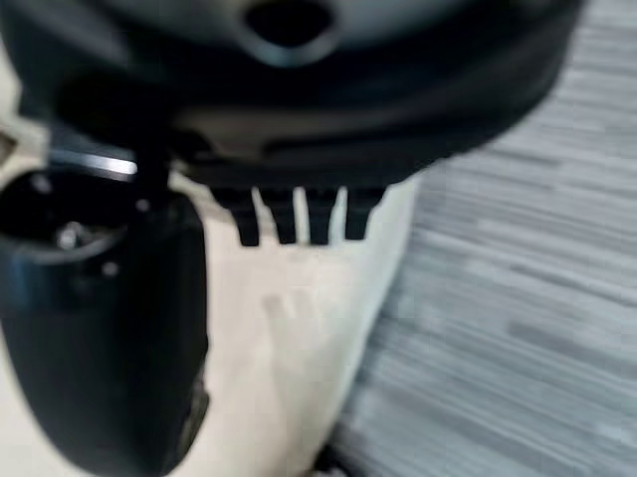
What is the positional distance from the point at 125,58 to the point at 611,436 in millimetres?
743

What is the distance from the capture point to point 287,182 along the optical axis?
0.079 meters

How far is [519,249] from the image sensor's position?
0.638 m

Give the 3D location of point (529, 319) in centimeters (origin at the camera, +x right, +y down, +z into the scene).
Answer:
(40.7, 13.6, 57.9)

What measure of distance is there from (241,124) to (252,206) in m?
0.058

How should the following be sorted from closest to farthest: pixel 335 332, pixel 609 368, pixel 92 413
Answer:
pixel 92 413 → pixel 335 332 → pixel 609 368

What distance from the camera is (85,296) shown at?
0.180 ft

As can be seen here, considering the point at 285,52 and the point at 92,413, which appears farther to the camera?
the point at 92,413

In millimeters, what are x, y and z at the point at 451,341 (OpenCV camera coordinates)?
(267, 185, 601)

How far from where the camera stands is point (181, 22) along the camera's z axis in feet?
0.135

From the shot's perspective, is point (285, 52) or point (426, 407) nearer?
point (285, 52)

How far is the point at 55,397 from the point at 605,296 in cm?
77.6

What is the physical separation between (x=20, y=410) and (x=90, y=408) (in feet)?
1.032

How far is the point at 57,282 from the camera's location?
0.053m

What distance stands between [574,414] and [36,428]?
730 mm

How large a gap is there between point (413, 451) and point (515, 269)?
409 millimetres

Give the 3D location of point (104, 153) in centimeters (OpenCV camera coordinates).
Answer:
(-4.3, -1.9, 6.0)

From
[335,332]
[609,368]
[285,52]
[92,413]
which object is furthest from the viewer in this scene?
[609,368]

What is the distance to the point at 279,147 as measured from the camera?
0.061m

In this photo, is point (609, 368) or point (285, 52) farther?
point (609, 368)

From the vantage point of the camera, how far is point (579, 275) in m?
0.586

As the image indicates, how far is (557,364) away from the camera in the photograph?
1.764ft

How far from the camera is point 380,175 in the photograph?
7.7 centimetres
